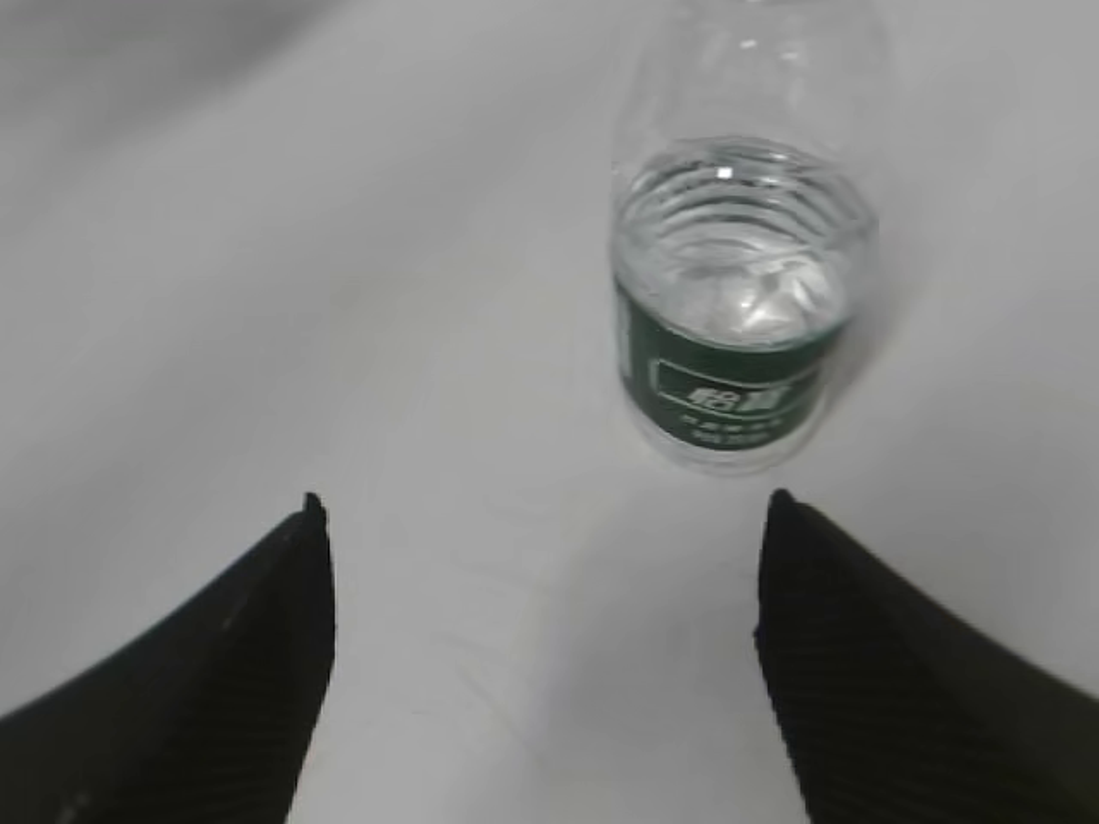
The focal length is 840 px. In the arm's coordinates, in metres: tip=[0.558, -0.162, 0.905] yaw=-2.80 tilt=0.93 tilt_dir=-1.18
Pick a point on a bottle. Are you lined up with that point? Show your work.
Bottle: at (746, 222)
Going straight down, the gripper lands at: (566, 695)
Error right in the image ≈ 0.044 m
Error up in the image ≈ 0.081 m
Image right, in the arm's axes = (cos(yaw), sin(yaw)) = (cos(-2.80), sin(-2.80)) = (-0.942, -0.335)
Image up, in the arm's axes = (-sin(yaw), cos(yaw)) = (0.335, -0.942)
Move = error right × image right + error up × image up = 0.044 × (-0.942, -0.335) + 0.081 × (0.335, -0.942) = (-0.014, -0.091) m
Target = tip + move = (0.558, -0.162) + (-0.014, -0.091) = (0.544, -0.253) m
Distance to move = √((-0.014)² + (-0.091)²) = 0.092 m
Lined up (within 0.02 m)? 0.092 ≥ 0.02, so no
